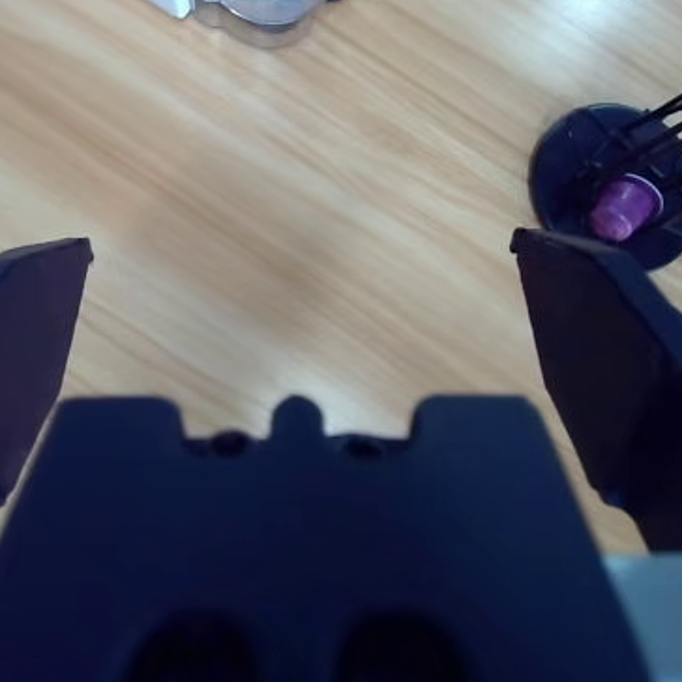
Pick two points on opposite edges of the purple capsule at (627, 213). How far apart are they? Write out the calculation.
Real span ≈ 3.2 cm
Edge pixels: (607, 185), (640, 230)
Span in the image = √((640 − 607)² + (230 − 185)²) = 56 px
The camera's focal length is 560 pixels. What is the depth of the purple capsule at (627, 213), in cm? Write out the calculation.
Distance = focal length × real span / span in the image = 560 × 3.2 / 56 = 32.0 cm
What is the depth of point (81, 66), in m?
0.331
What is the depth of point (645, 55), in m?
0.372
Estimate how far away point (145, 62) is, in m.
0.335
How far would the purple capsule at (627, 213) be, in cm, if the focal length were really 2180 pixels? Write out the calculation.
Distance = focal length × real span / span in the image = 2180 × 3.2 / 56 = 124.6 cm
